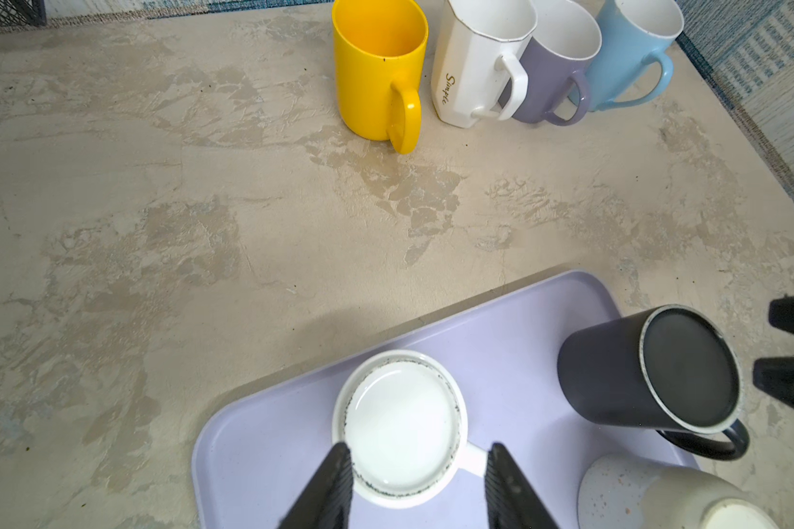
the white mug at (403,423) distance (gripper tips) (cm): 10.1
